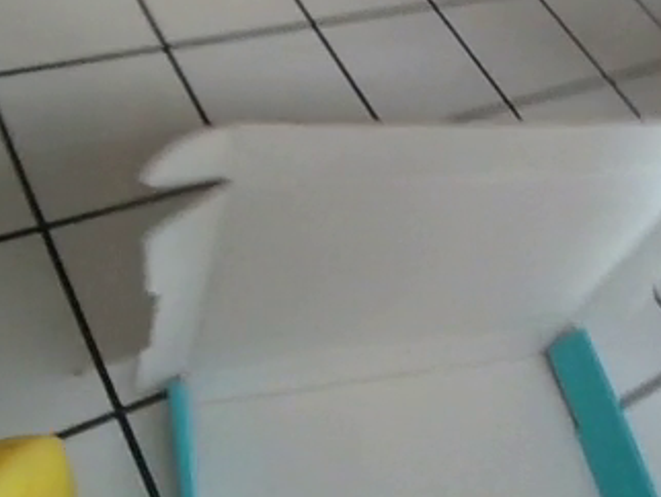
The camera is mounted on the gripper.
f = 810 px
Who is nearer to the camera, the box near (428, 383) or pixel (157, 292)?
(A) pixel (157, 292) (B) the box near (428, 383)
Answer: A
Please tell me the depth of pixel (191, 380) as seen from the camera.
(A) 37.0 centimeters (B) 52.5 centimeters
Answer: A
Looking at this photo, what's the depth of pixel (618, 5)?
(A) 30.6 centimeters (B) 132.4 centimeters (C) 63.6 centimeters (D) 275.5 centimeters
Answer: C
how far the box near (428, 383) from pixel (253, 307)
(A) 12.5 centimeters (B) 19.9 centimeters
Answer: A
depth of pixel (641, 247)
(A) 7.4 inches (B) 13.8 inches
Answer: B
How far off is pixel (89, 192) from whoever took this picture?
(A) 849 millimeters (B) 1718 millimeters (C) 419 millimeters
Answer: C
